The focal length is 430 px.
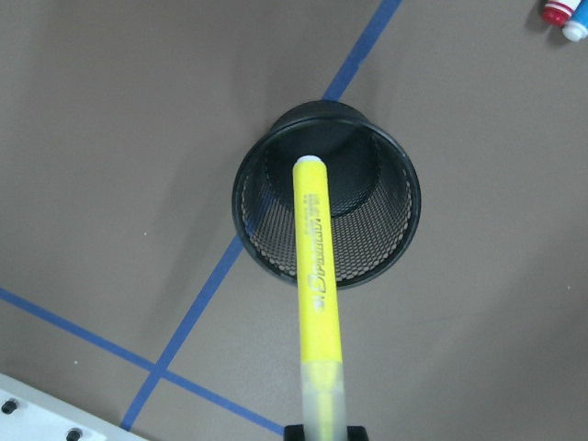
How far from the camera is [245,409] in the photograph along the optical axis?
37.6cm

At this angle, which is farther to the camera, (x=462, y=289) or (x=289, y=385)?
(x=289, y=385)

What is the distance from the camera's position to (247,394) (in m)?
0.370

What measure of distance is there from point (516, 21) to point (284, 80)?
0.145 meters

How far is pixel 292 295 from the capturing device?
33.2 cm

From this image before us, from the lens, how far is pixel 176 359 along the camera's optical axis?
0.361 metres

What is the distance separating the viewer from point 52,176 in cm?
30.6

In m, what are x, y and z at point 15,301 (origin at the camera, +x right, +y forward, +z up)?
(-0.227, 0.346, -0.065)

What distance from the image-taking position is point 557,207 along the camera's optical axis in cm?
29.6

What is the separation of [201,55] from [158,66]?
1.16 inches

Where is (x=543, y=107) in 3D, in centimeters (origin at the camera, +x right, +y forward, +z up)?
(16.0, 27.3, 7.3)

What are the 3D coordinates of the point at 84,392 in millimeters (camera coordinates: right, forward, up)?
(-186, 378, -152)

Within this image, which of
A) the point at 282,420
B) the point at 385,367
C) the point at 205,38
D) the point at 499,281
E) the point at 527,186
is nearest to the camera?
the point at 205,38

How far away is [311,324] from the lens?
0.157m

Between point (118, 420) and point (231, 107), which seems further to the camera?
point (118, 420)

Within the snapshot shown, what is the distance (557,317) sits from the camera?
328 millimetres

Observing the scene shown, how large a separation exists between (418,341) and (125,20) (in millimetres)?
312

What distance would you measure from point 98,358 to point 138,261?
0.105m

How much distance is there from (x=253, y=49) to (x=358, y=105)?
7.6cm

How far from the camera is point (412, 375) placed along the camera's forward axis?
1.164 feet

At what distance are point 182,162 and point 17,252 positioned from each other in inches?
6.09

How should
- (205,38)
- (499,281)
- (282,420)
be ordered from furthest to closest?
(282,420), (499,281), (205,38)
